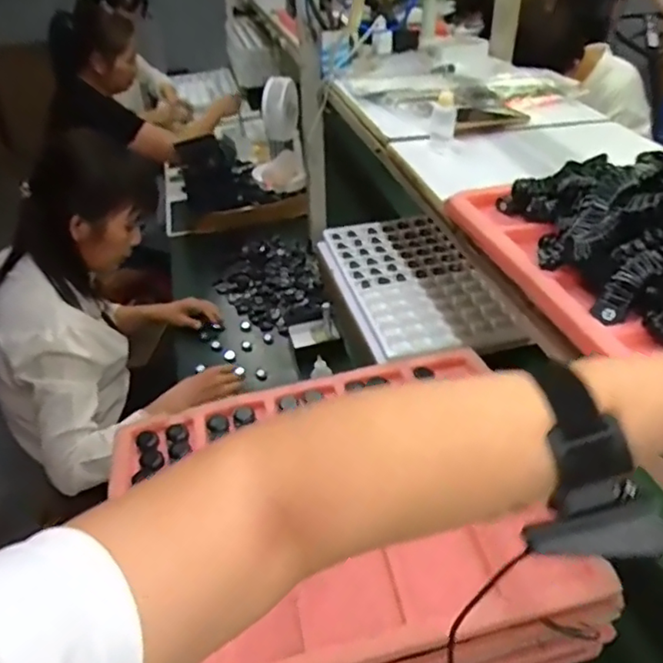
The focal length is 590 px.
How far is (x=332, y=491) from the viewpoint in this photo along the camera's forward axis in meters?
0.270

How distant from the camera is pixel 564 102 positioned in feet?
3.370

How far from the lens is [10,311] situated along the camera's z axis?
1.010 meters

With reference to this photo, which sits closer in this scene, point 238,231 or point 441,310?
point 441,310

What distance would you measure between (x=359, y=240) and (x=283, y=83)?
0.462 meters

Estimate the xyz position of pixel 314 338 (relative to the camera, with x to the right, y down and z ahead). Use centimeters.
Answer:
(-3.6, 1.3, 122.3)

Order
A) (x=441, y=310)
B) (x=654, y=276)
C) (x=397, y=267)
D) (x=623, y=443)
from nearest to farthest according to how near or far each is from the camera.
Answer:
(x=623, y=443)
(x=654, y=276)
(x=441, y=310)
(x=397, y=267)

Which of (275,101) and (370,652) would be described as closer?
(370,652)

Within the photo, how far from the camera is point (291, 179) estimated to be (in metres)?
1.598

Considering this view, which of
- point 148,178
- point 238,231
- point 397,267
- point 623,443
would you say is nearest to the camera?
point 623,443

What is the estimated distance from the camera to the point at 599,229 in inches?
21.89

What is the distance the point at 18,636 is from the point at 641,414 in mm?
269

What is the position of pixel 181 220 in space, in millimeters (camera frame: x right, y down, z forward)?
(-443, -328, 1753)

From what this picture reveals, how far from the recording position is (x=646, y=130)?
65.22 inches

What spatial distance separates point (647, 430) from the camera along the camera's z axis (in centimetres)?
28.0

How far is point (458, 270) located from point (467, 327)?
0.610 ft

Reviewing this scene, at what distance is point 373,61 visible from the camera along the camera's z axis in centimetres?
121.9

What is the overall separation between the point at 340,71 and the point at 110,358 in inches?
28.02

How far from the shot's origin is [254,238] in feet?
5.155

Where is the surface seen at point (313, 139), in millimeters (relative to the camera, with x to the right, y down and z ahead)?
(-38, -407, 1263)

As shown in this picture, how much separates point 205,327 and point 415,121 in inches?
25.07

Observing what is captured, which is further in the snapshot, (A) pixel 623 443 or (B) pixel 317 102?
(B) pixel 317 102

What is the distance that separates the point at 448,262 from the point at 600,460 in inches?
41.38
